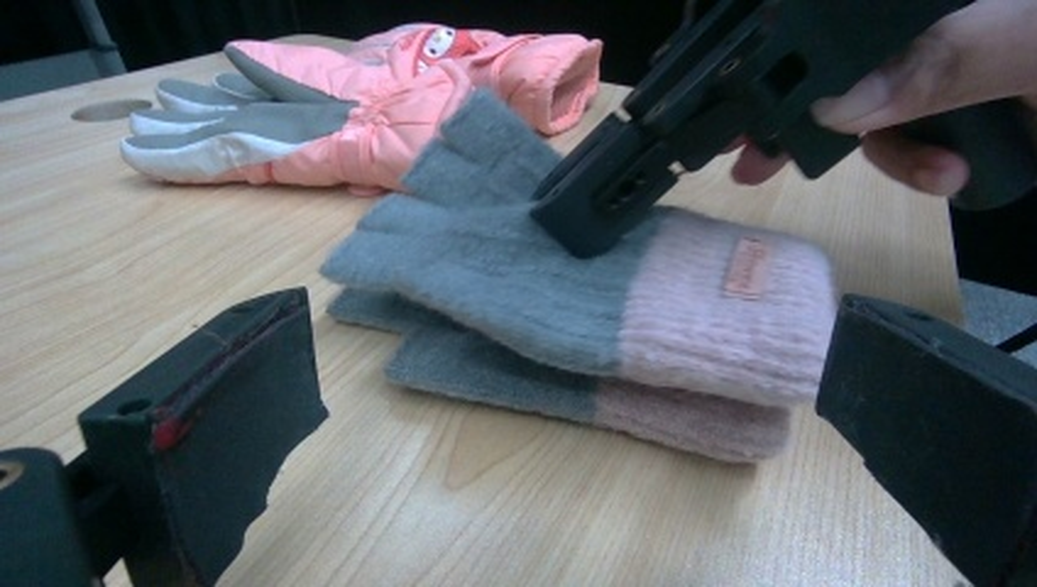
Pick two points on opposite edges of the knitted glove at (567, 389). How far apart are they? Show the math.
True size ≈ 11.3 cm
Opposite edges: (405, 342), (779, 451)
Apparent size = √((779 - 405)² + (451 - 342)²) = 390 px
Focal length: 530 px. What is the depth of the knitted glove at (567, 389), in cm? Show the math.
Distance = focal length × true size / apparent size = 530 × 11.3 / 390 = 15.4 cm
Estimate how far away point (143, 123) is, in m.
0.293
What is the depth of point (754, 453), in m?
0.138
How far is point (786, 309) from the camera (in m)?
0.136
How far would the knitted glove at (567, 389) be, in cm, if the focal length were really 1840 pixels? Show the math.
Distance = focal length × true size / apparent size = 1840 × 11.3 / 390 = 53.3 cm
